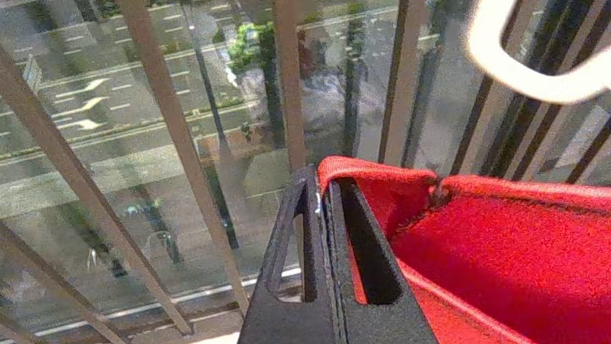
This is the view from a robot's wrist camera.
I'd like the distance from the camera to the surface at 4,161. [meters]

about 0.490 m

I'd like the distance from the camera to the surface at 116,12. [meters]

about 0.408 m

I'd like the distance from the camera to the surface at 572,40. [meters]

about 0.544 m

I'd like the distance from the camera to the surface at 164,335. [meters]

about 0.821 m

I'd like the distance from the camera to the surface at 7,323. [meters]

about 0.689 m

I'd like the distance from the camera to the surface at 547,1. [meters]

about 0.524 m

